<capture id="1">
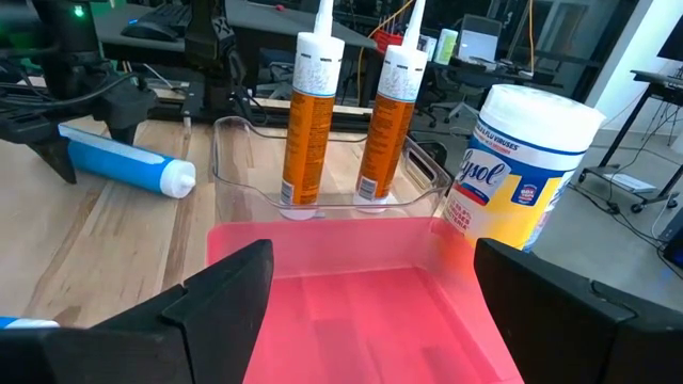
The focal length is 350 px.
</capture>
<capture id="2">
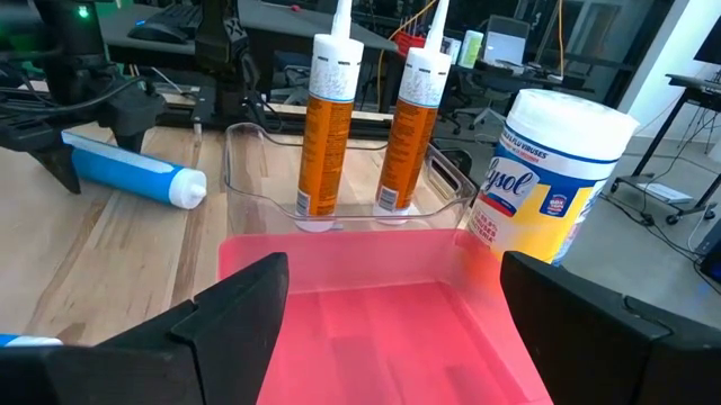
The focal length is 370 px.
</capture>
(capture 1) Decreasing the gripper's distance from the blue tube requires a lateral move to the left.
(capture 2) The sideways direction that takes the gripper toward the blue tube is left.
